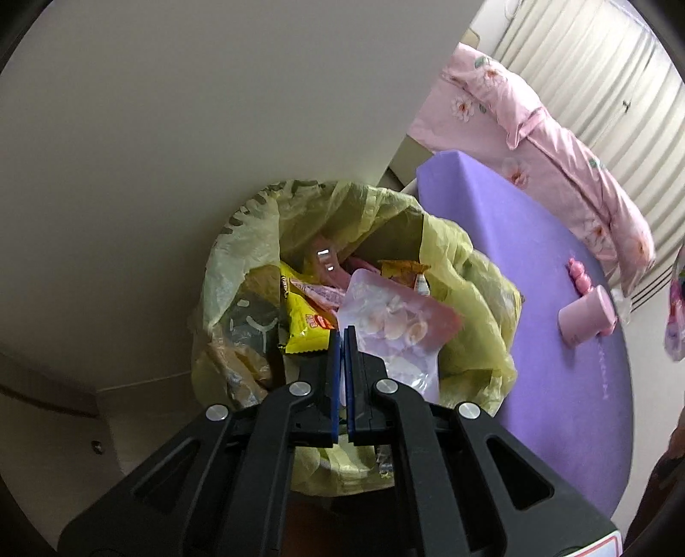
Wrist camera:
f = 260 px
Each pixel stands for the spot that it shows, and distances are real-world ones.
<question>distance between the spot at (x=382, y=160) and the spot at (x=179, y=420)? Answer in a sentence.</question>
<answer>The distance separating the spot at (x=382, y=160) and the spot at (x=179, y=420) is roughly 66.1 cm.</answer>
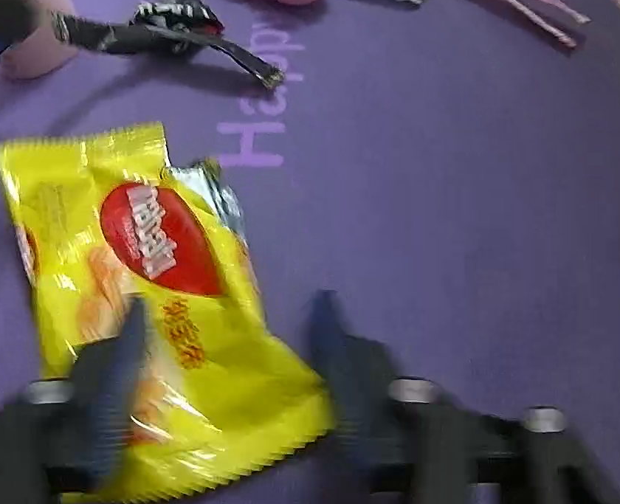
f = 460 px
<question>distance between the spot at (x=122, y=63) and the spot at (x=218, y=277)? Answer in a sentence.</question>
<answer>The distance separating the spot at (x=122, y=63) and the spot at (x=218, y=277) is roughly 14.4 cm.</answer>
